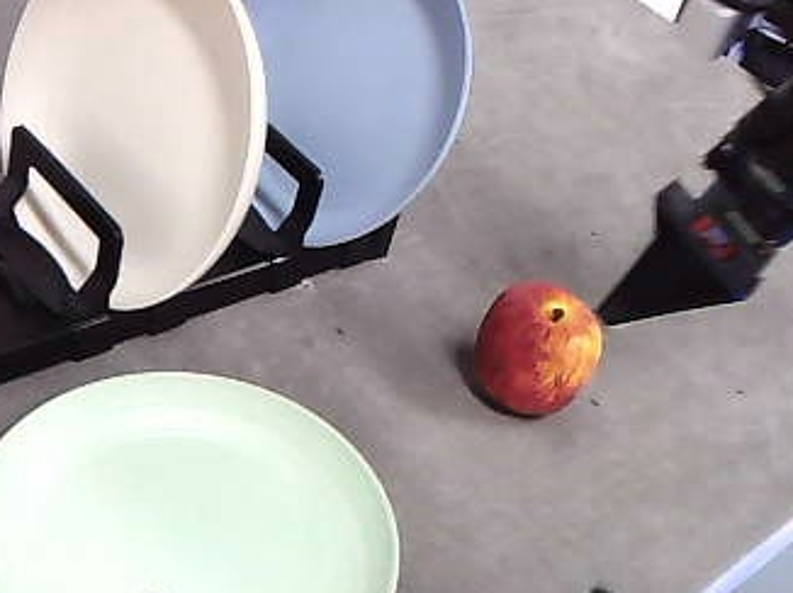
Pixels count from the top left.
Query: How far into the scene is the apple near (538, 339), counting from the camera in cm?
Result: Approximately 61.8 centimeters.
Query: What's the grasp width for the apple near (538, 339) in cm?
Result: Probably around 6.8 centimeters.
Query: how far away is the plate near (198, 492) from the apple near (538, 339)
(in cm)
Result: The distance is about 20.8 centimeters.
